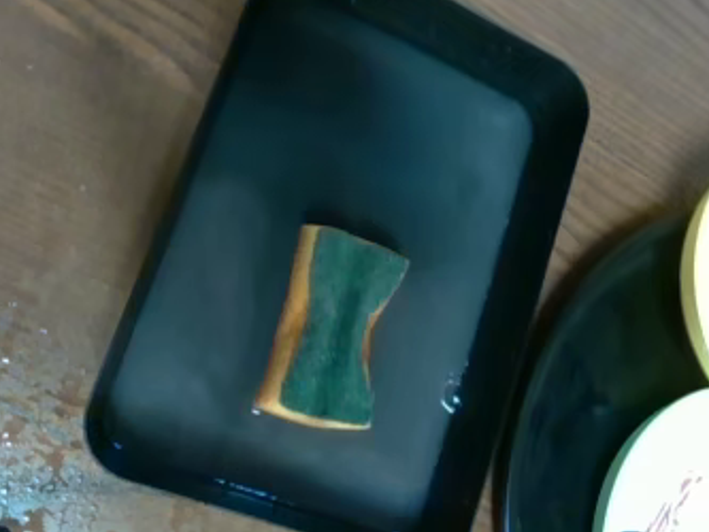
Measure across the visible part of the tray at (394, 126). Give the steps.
Actual size ~ 19.0 cm
Edges: (179, 190), (532, 308)
Apparent size = sqrt((532 - 179)**2 + (308 - 190)**2) = 372 px
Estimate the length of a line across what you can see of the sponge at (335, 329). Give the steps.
Actual size ~ 9.0 cm
Edges: (310, 424), (359, 239)
Apparent size = sqrt((359 - 310)**2 + (424 - 239)**2) = 191 px
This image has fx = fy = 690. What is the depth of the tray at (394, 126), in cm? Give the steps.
Distance = focal length * actual size / apparent size = 690 * 19.0 / 372 = 35.2 cm
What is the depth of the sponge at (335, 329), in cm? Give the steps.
Distance = focal length * actual size / apparent size = 690 * 9.0 / 191 = 32.5 cm
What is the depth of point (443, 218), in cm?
37.9
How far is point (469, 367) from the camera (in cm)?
37.6
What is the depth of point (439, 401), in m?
0.37
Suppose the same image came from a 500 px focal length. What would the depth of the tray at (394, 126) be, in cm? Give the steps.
Distance = focal length * actual size / apparent size = 500 * 19.0 / 372 = 25.5 cm
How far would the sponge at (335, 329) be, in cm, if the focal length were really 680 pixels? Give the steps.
Distance = focal length * actual size / apparent size = 680 * 9.0 / 191 = 32.0 cm
